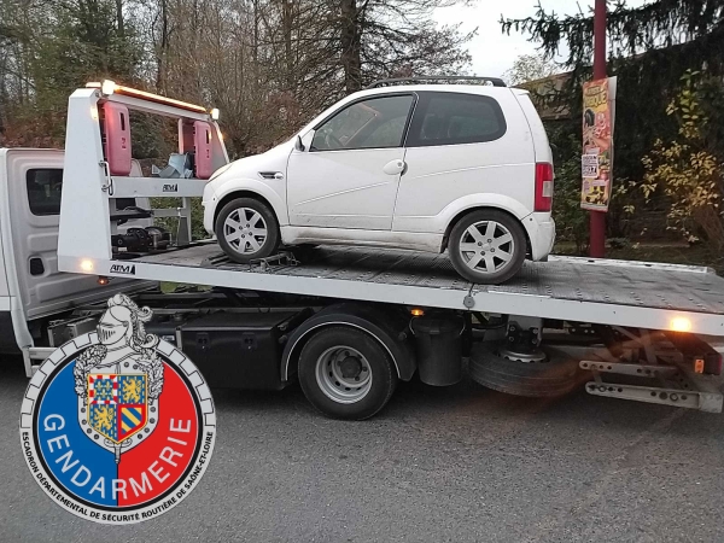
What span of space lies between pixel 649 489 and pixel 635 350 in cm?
126

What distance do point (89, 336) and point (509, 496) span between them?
2.56 metres

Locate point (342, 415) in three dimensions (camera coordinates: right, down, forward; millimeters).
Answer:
(-159, 1150, 4910)

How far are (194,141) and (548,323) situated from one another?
4.28 metres

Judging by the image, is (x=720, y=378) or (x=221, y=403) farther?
(x=221, y=403)

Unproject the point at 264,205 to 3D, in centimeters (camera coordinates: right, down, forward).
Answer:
(-84, -57, 533)

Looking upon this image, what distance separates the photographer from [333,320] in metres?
4.82

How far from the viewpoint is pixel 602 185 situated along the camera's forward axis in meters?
7.48

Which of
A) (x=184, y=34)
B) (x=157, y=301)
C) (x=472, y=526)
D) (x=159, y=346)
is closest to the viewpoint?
(x=159, y=346)

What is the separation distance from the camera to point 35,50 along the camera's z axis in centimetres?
1834

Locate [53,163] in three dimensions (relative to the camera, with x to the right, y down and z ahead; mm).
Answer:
(-2907, -1018, 5805)

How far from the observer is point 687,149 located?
29.5ft

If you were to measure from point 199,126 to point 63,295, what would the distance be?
7.76 ft

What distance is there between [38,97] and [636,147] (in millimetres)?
16120

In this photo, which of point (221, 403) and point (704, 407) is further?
point (221, 403)

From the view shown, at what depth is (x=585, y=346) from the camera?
4.90m

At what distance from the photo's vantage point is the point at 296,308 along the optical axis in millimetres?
5426

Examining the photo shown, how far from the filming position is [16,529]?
3.44 meters

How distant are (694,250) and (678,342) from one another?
660 cm

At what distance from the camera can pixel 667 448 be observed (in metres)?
4.38

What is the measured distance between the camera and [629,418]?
4941 mm

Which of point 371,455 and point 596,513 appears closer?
point 596,513

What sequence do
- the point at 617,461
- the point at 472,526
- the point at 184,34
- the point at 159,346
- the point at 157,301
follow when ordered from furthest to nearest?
the point at 184,34
the point at 157,301
the point at 617,461
the point at 472,526
the point at 159,346
